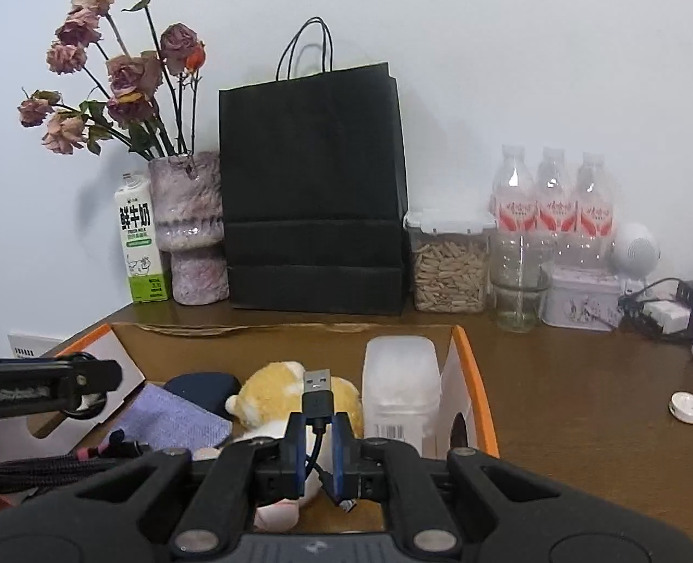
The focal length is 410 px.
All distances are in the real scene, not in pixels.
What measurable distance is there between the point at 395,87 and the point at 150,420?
49.3cm

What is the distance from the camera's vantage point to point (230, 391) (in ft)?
1.05

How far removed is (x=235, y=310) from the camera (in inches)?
23.46

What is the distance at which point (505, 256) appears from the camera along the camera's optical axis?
49.8cm

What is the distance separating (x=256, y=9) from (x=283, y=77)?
14.8cm

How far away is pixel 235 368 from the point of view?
0.35 m

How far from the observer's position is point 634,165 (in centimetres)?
50.4

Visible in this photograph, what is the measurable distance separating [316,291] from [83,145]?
0.45 metres

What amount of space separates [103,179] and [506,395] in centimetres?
84.8

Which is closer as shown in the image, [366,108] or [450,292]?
[366,108]

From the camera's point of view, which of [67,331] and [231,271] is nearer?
[231,271]

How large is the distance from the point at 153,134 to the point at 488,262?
1.694ft

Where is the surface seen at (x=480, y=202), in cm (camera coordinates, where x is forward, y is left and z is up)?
(59.1, -20.5, 12.3)

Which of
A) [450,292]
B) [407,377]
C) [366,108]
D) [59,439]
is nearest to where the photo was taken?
[407,377]

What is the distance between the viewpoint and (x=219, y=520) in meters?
0.06

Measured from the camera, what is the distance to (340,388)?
0.26 metres

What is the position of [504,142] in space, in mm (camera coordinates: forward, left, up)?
(556, -238, 213)

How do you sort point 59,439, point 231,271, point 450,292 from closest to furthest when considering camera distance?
point 59,439
point 450,292
point 231,271

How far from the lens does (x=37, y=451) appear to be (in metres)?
0.22

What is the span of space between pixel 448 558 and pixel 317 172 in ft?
1.69

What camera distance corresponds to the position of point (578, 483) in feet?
0.72

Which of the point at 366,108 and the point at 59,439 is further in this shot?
the point at 366,108

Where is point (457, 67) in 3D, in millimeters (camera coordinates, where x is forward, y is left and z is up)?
(539, -171, 327)
